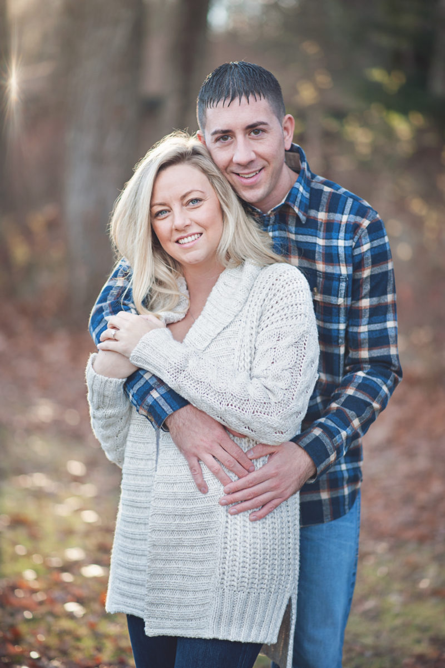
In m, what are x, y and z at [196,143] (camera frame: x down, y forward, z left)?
(-0.73, 2.45, 0.10)

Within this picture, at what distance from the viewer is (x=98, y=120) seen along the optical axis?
845 centimetres

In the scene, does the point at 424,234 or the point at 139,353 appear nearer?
the point at 139,353

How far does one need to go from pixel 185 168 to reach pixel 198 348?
2.21 ft

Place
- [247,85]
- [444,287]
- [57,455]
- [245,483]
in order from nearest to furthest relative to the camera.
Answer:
[245,483]
[247,85]
[57,455]
[444,287]

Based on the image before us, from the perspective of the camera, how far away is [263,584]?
2031 mm

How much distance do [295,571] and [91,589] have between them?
257cm

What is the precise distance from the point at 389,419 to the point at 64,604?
4.42 meters

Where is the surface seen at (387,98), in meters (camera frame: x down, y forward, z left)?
(-2.98, 8.05, -2.09)

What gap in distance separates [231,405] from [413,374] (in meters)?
6.46

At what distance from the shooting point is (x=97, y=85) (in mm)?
8328

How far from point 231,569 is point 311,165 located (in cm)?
904

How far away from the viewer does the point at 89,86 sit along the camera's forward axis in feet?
27.4

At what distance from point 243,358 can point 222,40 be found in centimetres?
1326

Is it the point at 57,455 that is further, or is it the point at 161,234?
the point at 57,455

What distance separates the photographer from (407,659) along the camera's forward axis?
3.68m

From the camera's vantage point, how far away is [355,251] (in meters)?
2.41

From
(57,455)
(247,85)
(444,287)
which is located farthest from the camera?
(444,287)

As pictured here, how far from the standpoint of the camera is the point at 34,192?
40.2 ft

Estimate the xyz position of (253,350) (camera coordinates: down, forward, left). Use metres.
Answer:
(0.06, 2.15, -0.11)

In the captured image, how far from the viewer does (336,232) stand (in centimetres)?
243

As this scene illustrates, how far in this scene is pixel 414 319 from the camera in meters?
8.97

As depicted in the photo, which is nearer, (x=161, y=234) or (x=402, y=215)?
(x=161, y=234)
